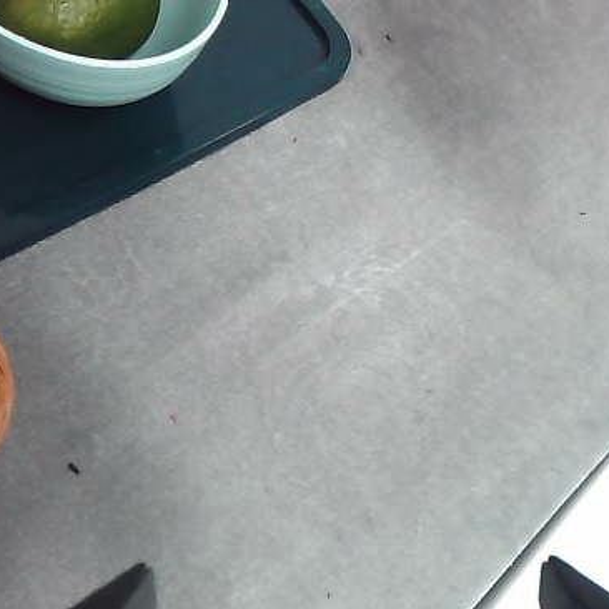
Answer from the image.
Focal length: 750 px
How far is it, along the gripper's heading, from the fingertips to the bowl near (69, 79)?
about 0.209 m
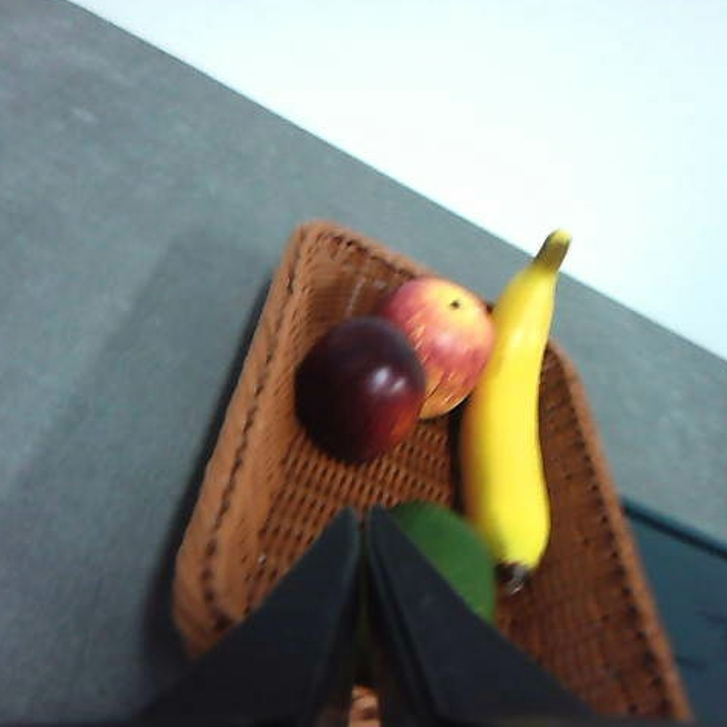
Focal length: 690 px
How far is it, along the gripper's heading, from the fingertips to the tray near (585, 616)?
about 0.141 m
